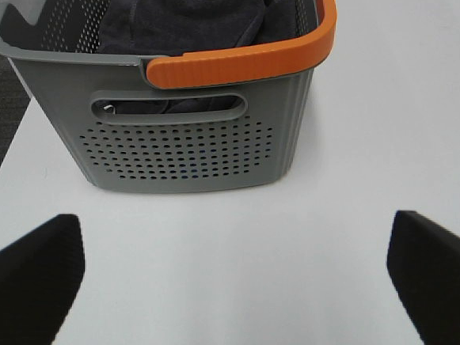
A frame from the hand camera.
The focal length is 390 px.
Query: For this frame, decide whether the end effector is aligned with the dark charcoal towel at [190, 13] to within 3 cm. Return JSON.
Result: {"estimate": false}
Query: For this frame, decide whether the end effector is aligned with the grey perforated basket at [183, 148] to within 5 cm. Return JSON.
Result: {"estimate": false}
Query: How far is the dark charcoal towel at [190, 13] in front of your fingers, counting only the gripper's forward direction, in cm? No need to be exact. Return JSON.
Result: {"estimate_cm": 36}
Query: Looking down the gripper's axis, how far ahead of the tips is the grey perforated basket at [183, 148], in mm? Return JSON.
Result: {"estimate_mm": 218}
